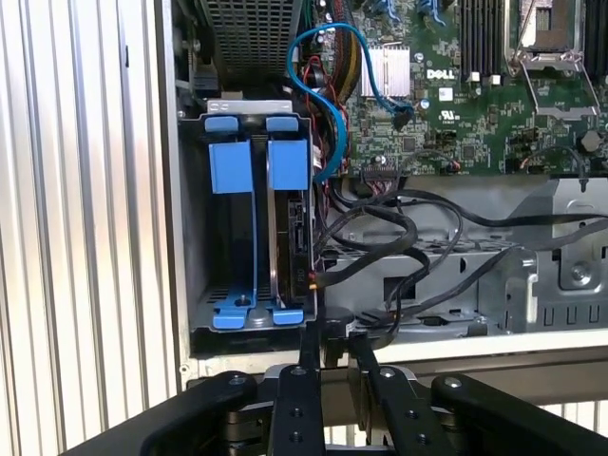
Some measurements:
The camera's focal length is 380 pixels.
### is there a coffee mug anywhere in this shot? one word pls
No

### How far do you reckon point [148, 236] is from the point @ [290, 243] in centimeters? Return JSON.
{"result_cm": 18.5}

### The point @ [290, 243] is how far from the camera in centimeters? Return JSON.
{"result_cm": 20.8}

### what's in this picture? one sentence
A top-down view of an open Dell computer chassis with a green circuit board, black cables and a drive bay with blue plastic parts, with a black gripper at the bottom edge.

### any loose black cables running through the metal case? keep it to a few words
Yes, several black cables.

